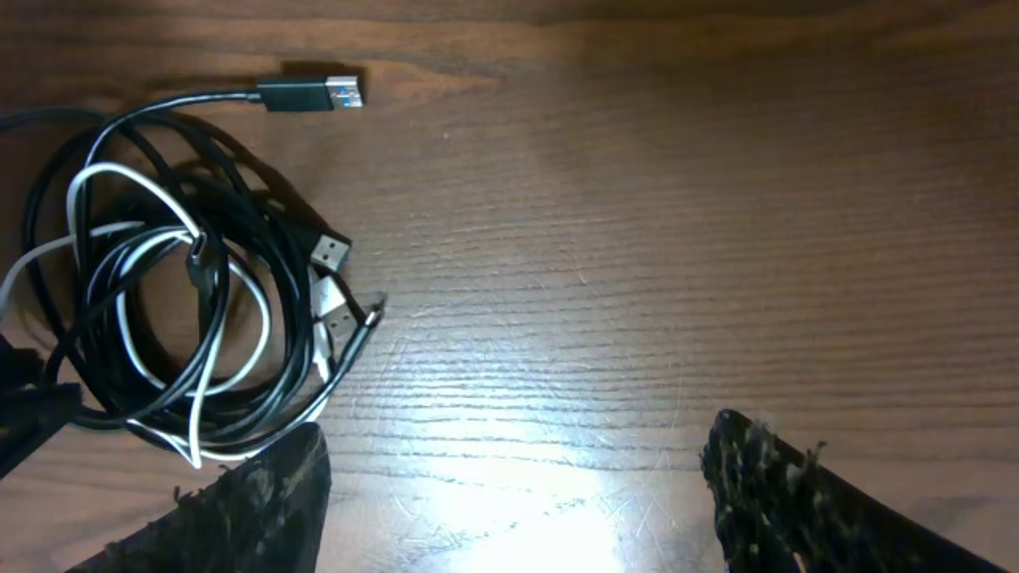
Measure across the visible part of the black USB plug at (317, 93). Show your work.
True span ≈ 4.3 cm
Opposite edges: (257, 95), (360, 93)
Span in pixels = √((360 − 257)² + (95 − 93)²) = 103 px
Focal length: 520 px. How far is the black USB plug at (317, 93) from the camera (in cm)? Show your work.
Depth = focal length × true span / span in pixels = 520 × 4.3 / 103 = 21.7 cm
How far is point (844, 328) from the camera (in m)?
0.21
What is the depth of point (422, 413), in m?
0.23
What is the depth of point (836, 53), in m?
0.19
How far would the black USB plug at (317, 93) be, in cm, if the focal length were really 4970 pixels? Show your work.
Depth = focal length × true span / span in pixels = 4970 × 4.3 / 103 = 207.5 cm
